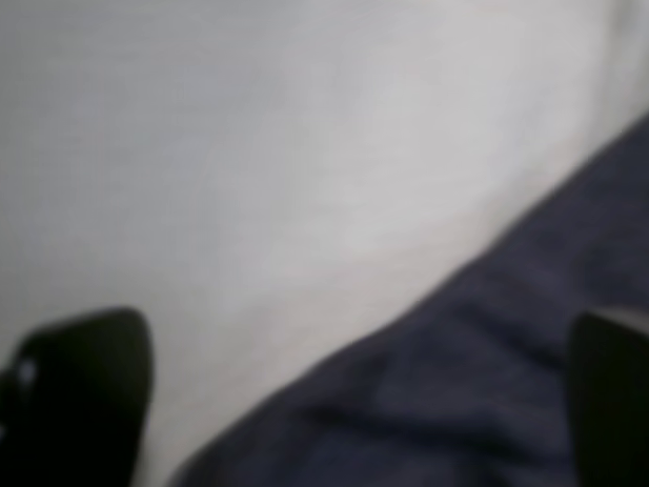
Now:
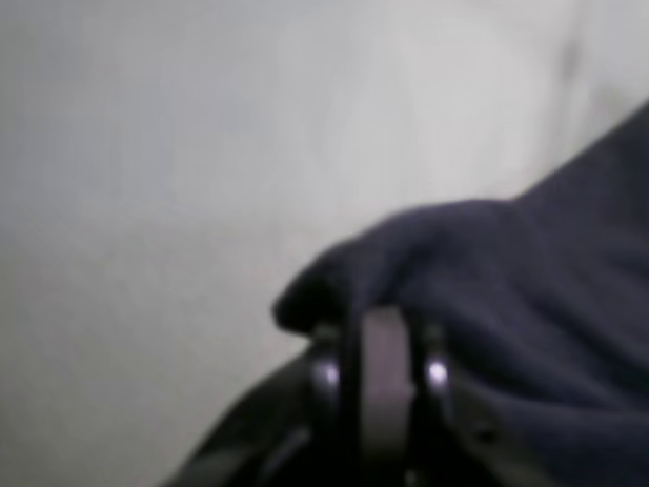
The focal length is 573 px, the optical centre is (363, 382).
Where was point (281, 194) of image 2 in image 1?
[310, 184]
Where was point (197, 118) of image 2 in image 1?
[218, 94]
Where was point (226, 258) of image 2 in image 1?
[252, 256]
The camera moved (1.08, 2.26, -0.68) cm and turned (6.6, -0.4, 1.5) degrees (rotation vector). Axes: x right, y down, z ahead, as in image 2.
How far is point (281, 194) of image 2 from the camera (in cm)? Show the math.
Same point in image 1: (310, 184)
Lens distortion: small
With the camera's turn undone = (310, 184) rotated by (-6.6, 0.4, -1.5) degrees = (312, 257)
Disparity in y = 257 - 194 = 63 px
Pixels from centre = 257 - 382 = -125 px
Depth = (focal length · move down - pixels from centre · move ahead) / disparity = (573 · 2.26 - (-125) · (-0.68)) / 63 = (1294.98 - 85) / 63 = 1209.98 / 63 = 19.2 cm
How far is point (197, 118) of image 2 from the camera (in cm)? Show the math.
Same point in image 1: (218, 94)
Lens distortion: small
With the camera's turn undone = (218, 94) rotated by (-6.6, 0.4, -1.5) degrees = (223, 176)
Disparity in y = 176 - 118 = 58 px
Pixels from centre = 176 - 382 = -206 px
Depth = (focal length · move down - pixels from centre · move ahead) / disparity = (573 · 2.26 - (-206) · (-0.68)) / 58 = (1294.98 - 140.08) / 58 = 1154.9 / 58 = 19.9 cm
